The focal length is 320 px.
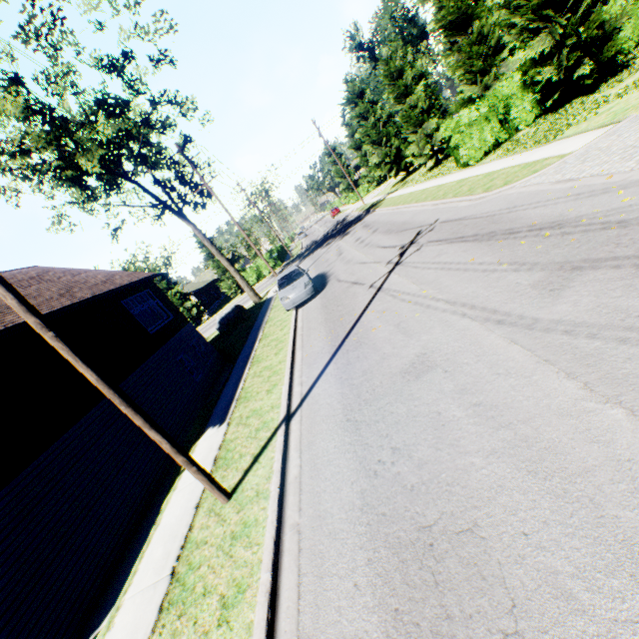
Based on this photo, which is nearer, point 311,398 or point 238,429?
point 311,398

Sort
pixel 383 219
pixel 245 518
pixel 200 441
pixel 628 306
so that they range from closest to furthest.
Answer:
pixel 628 306
pixel 245 518
pixel 200 441
pixel 383 219

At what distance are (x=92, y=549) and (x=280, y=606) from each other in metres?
7.66

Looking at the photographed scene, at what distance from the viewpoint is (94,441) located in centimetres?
1012

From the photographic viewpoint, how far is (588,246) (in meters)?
5.65

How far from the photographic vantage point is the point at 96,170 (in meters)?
19.6

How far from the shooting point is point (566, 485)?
9.65 feet

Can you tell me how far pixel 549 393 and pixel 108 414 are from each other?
1270 cm

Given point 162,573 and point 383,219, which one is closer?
point 162,573

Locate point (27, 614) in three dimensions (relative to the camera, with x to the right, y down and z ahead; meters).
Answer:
(-6.12, 6.18, 6.70)

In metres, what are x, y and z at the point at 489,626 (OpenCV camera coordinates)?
(1.33, 2.40, 2.50)

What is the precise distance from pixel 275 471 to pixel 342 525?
2.00 meters

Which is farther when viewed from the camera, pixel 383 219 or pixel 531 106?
pixel 383 219

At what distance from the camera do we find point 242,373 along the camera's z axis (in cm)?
1232

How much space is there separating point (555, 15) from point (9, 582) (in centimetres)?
2647

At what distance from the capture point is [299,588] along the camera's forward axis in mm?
3762

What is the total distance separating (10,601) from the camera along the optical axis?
21.6 ft

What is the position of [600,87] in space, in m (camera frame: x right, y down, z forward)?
(13.18, -10.89, 14.98)

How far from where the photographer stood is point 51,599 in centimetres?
714

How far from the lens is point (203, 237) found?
26.4 metres

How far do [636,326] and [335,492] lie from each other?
14.3 feet

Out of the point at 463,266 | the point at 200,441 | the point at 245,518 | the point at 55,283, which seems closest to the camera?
the point at 245,518

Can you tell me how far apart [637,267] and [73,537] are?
513 inches
